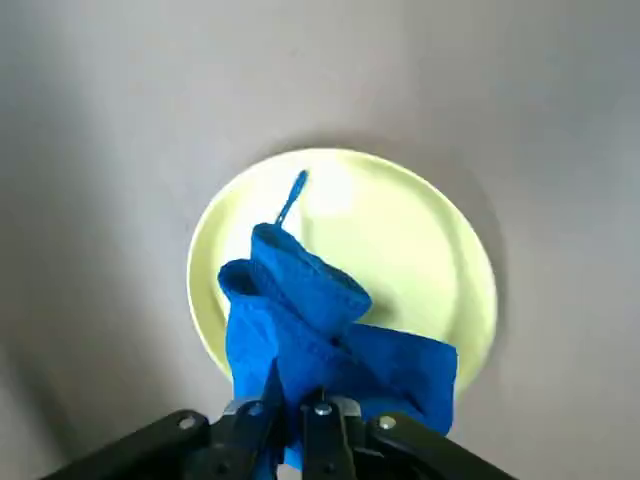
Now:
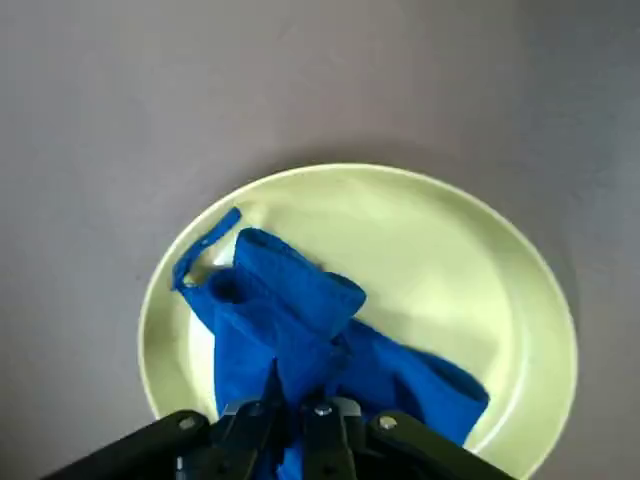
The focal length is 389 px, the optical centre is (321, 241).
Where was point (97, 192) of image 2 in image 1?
[155, 164]
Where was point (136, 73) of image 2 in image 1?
[184, 80]
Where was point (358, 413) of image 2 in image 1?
on the gripper
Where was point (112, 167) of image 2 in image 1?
[166, 146]
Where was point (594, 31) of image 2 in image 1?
[502, 57]
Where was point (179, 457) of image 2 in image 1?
on the gripper
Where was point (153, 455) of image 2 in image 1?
on the gripper
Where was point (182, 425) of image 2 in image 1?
on the gripper
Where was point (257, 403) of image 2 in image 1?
on the gripper
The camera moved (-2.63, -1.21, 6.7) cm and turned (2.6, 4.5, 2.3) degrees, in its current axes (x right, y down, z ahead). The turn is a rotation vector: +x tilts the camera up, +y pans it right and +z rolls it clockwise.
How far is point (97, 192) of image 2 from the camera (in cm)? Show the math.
Match in image 1: (155, 164)
Lens distortion: small
Corrected for the turn = (155, 164) rotated by (-2.6, -4.5, -2.3) degrees = (116, 187)
Parallax in x = 116 - 97 = 19 px
Pixels from centre = 116 - 321 = -205 px
Depth = (focal length * move right - pixels from centre * move ahead) / parallax = (389 * (-2.63) - (-205) * 6.7) / 19 = (-1023.07 - (-1373.5)) / 19 = 350.43 / 19 = 18.4 cm
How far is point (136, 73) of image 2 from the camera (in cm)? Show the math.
Match in image 1: (184, 80)
Lens distortion: small
Corrected for the turn = (184, 80) rotated by (-2.6, -4.5, -2.3) degrees = (145, 102)
Parallax in y = 102 - 73 = 29 px
Pixels from centre = 102 - 241 = -139 px
Depth = (focal length * move down - pixels from centre * move ahead) / parallax = (389 * (-1.21) - (-139) * 6.7) / 29 = (-470.69 - (-931.3)) / 29 = 460.61 / 29 = 15.9 cm
